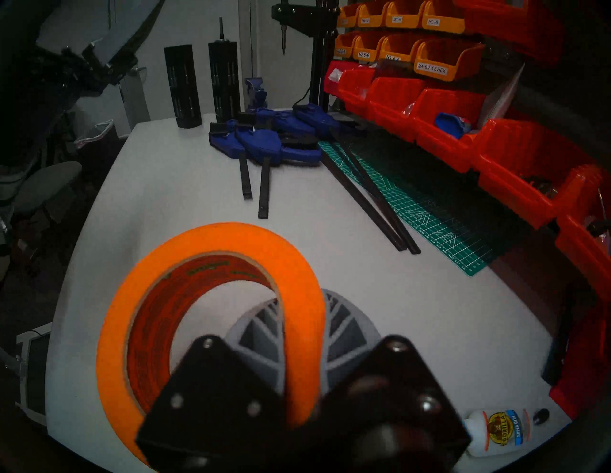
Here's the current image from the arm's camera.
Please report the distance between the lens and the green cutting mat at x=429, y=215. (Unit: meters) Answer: 0.330
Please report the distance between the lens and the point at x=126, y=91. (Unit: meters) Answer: 1.562
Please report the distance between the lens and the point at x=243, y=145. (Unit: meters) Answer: 0.419
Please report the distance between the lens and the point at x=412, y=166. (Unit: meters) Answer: 0.448
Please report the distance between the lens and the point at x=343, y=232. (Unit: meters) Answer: 0.293
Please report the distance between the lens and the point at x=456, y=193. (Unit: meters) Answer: 0.382
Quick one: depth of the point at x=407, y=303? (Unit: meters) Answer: 0.219
